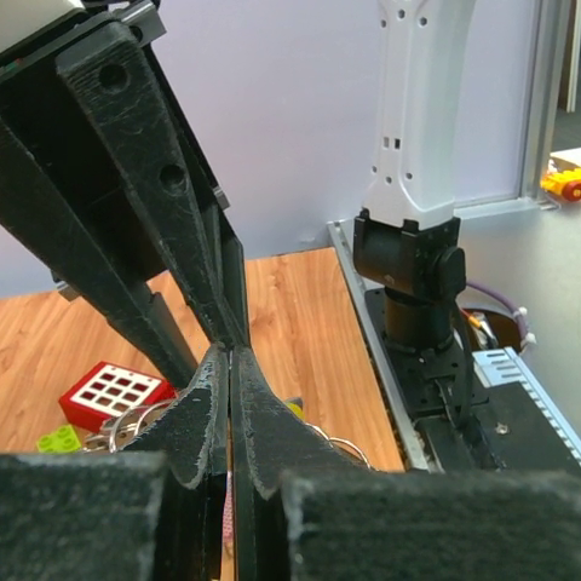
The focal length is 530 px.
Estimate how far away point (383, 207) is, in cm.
44.3
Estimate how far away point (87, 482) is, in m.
0.033
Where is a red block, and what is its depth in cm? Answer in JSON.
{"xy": [115, 387], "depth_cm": 50.8}
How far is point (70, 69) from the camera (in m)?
0.135
